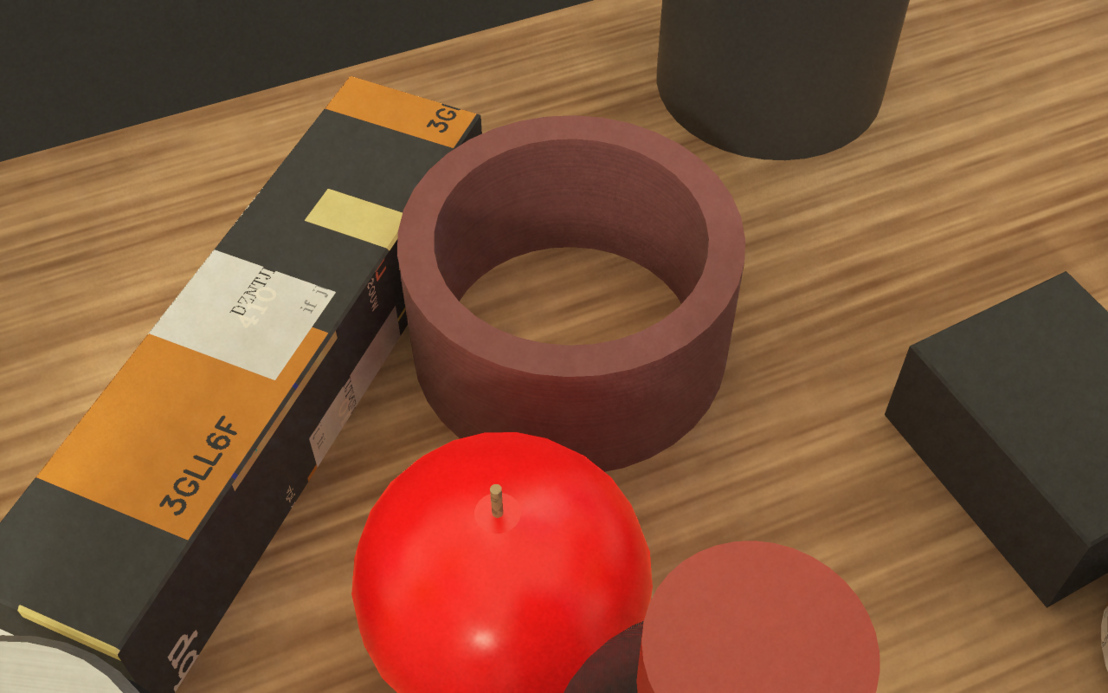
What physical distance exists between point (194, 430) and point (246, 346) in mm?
28

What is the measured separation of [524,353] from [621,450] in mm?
47

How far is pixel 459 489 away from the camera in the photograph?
283mm

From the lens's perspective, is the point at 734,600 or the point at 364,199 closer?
the point at 734,600

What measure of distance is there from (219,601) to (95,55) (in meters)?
0.440

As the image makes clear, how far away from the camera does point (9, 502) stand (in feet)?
1.166

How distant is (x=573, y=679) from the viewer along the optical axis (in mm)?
207

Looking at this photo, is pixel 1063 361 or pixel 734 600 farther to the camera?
pixel 1063 361

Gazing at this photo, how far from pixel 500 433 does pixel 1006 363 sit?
14.0cm

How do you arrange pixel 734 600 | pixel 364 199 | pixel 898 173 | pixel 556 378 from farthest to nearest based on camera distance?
pixel 898 173 > pixel 364 199 > pixel 556 378 > pixel 734 600

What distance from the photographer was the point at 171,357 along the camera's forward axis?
13.23 inches

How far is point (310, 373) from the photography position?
1.102ft

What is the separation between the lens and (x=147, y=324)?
0.393 meters

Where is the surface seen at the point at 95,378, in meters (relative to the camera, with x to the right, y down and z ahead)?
(-0.138, 0.010, 0.381)

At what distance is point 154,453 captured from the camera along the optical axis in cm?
31.8

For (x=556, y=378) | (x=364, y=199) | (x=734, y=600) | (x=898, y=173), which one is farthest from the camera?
(x=898, y=173)

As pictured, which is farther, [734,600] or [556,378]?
[556,378]

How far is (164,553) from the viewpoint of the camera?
30.1cm

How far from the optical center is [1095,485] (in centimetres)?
31.7

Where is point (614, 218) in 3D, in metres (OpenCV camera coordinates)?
(0.019, -0.040, 0.397)

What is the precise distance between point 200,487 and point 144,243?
0.428 feet

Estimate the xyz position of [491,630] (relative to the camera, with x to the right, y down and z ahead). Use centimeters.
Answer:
(-1.3, 6.0, 26.9)

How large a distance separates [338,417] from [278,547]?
0.041 meters
